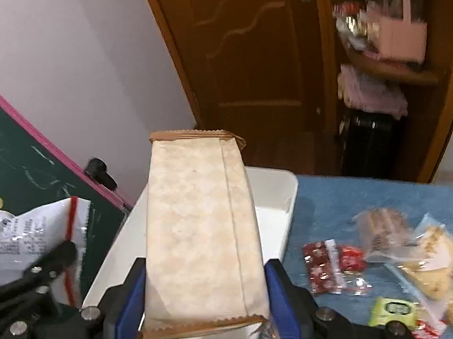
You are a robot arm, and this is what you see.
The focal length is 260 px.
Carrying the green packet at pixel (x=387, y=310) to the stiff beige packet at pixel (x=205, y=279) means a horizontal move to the left in the frame.
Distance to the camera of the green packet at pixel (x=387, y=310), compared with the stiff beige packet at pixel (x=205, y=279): farther.
